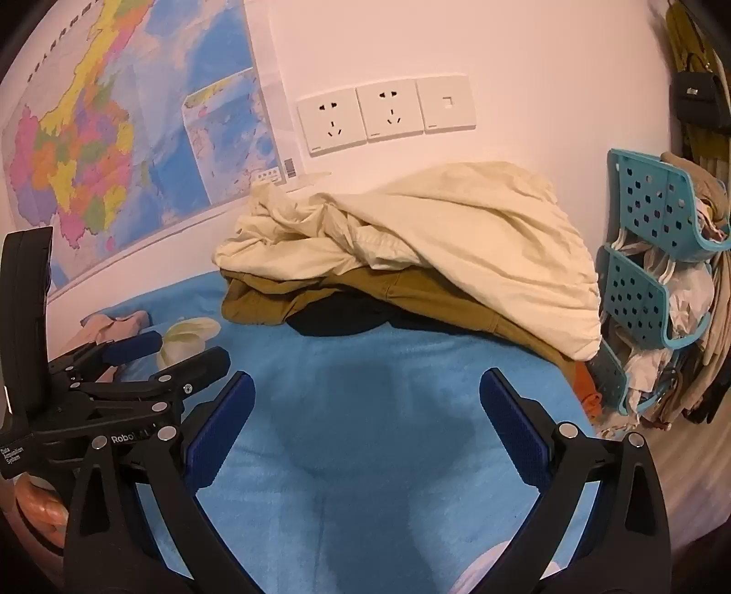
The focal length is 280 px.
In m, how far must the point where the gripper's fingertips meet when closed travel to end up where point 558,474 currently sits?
0.094

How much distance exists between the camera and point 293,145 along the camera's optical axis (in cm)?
30.3

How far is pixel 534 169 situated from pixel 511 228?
6.07 inches

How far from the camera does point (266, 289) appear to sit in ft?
0.986

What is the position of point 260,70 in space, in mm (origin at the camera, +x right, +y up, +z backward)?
(-134, 279, -248)

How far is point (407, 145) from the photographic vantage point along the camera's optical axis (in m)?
0.304

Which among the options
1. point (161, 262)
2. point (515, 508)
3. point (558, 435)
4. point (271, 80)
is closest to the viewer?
point (558, 435)

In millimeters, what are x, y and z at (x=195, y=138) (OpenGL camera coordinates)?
(-234, 212, -286)

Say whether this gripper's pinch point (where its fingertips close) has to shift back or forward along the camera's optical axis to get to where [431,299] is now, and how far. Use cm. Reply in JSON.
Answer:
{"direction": "forward", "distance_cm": 12.1}

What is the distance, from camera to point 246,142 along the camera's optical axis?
30.1 cm

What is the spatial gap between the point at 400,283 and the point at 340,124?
0.201 meters

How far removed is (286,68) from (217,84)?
101 mm

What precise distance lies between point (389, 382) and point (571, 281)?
0.206 meters

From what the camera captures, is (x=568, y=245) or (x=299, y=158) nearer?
(x=568, y=245)

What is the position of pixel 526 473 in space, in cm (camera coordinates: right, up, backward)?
(5.0, -5.7, -6.6)

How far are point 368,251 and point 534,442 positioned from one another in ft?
0.717

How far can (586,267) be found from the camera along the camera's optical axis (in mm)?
226

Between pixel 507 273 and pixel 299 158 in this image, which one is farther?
pixel 299 158

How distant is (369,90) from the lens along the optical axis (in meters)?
0.263

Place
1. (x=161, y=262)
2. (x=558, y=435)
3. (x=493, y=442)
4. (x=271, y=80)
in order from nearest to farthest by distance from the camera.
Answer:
(x=558, y=435) < (x=493, y=442) < (x=271, y=80) < (x=161, y=262)

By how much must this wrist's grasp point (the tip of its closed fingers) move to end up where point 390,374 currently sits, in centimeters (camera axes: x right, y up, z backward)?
(2.1, -4.1, -13.5)

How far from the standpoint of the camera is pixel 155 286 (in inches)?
15.82

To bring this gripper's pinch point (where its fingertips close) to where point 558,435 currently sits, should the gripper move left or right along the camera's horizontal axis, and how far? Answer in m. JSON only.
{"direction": "right", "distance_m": 0.054}

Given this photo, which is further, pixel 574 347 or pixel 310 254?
pixel 310 254

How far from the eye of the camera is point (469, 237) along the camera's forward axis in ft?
0.788

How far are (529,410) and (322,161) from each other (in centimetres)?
32.9

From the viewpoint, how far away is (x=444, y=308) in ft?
0.800
